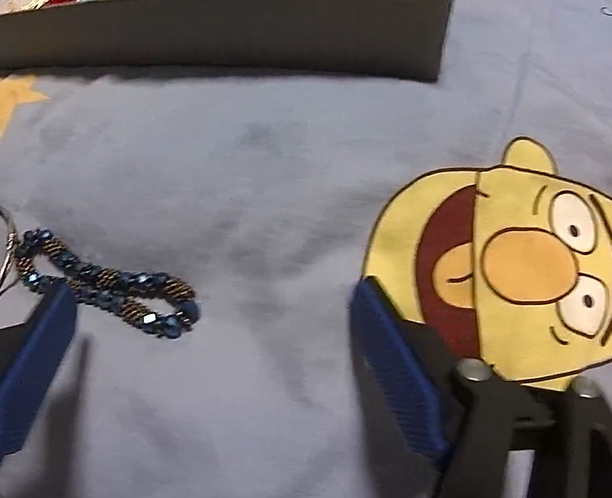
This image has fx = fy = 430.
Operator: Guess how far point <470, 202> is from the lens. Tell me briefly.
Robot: Along the camera's viewing axis, point <470, 202> is 5.3 inches out.
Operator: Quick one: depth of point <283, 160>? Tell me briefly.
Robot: Seen from the camera, point <283, 160> lies at a depth of 5.6 inches.
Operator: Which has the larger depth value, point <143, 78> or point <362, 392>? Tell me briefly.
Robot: Measured from the camera, the farther of point <143, 78> and point <362, 392> is point <143, 78>.
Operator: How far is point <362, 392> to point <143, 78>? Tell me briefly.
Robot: Point <362, 392> and point <143, 78> are 5.9 inches apart.
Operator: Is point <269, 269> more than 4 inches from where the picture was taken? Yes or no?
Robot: yes
